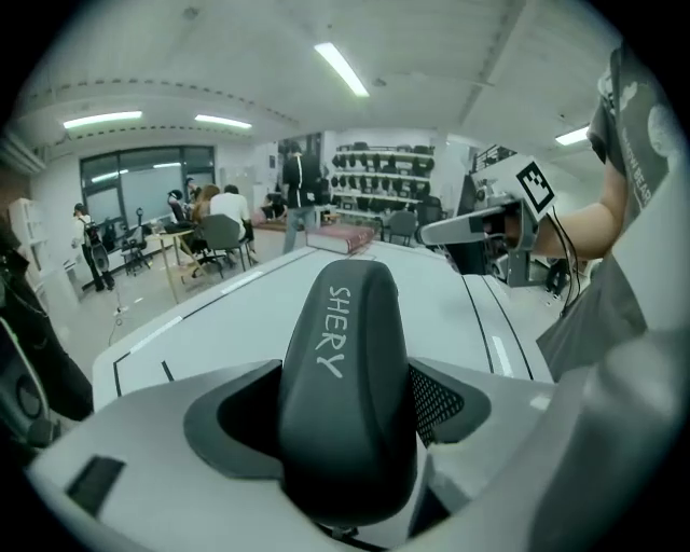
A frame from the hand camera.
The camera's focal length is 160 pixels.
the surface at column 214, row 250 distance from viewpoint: 158 cm.
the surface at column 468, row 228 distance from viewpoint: 16 cm.
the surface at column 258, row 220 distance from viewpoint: 464 cm.
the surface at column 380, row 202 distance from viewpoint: 305 cm.
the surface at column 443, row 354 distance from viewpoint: 18 cm.
